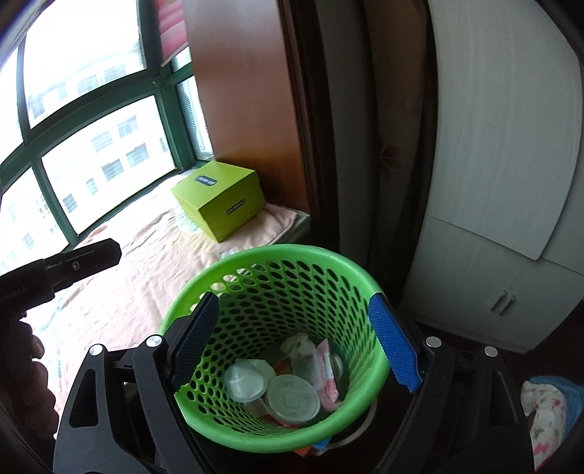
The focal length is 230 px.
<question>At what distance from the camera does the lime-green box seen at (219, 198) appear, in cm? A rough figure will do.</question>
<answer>40 cm</answer>
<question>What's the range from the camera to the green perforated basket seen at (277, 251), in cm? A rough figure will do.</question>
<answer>33 cm</answer>
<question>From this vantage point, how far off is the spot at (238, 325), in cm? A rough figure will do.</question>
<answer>36 cm</answer>
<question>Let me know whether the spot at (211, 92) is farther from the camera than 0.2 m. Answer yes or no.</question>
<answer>yes</answer>
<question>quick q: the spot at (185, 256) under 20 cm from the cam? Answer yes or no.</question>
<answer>no</answer>
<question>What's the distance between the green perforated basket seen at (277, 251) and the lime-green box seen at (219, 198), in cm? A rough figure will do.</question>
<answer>16 cm</answer>
